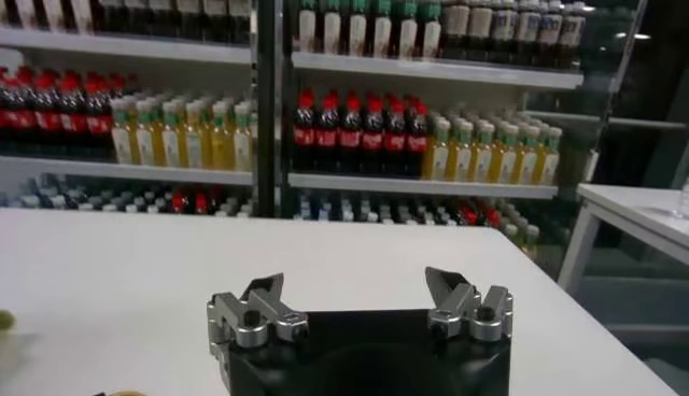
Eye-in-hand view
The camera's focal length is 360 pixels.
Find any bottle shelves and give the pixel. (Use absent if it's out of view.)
(x=366, y=135)
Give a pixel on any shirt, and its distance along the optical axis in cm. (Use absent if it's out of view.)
absent
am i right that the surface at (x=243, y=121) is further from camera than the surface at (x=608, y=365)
Yes.
